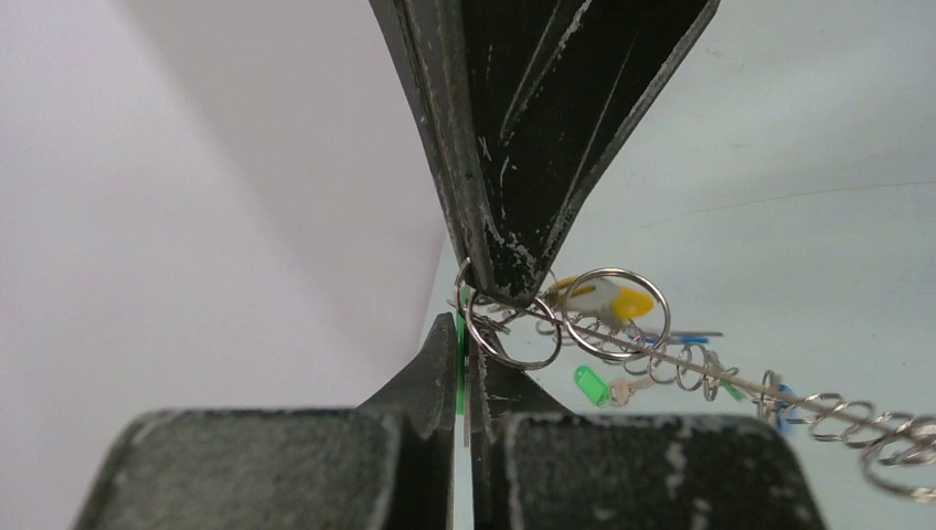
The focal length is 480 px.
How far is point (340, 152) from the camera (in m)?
0.697
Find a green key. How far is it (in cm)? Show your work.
Position in the image: (589, 383)
Edge pixels: (577, 368), (605, 401)
Apparent size = √((605 - 577)² + (401 - 368)²) = 43 px
Actual size ≈ 4.4 cm
Depth = focal length · actual size / apparent size = 480 · 4.4 / 43 = 49.1 cm
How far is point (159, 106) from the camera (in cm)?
56.9
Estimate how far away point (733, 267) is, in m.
0.398
